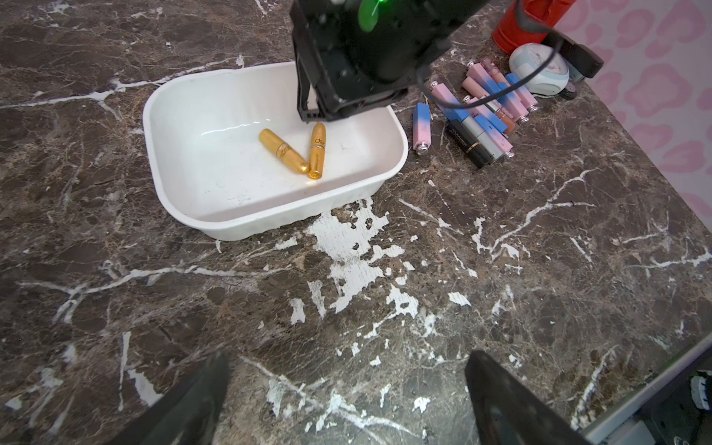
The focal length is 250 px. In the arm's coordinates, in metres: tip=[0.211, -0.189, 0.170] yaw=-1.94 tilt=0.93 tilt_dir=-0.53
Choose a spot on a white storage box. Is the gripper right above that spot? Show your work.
White storage box: at (226, 187)
Spot straight below the gripper: (312, 353)
Error right in the image ≈ -0.107 m
Error up in the image ≈ 0.156 m
Image right, in the arm's axes = (cos(yaw), sin(yaw)) = (cos(-1.94), sin(-1.94)) = (-0.361, -0.933)
Image up, in the arm's axes = (-sin(yaw), cos(yaw)) = (0.933, -0.361)
Move = error right × image right + error up × image up = -0.107 × (-0.361, -0.933) + 0.156 × (0.933, -0.361) = (0.184, 0.044) m
New position = tip + move = (0.211, -0.189) + (0.184, 0.044) = (0.395, -0.145) m
Length of the move = √(0.184² + 0.044²) = 0.189 m
Lined up (within 0.02 m)? 0.189 ≥ 0.02, so no
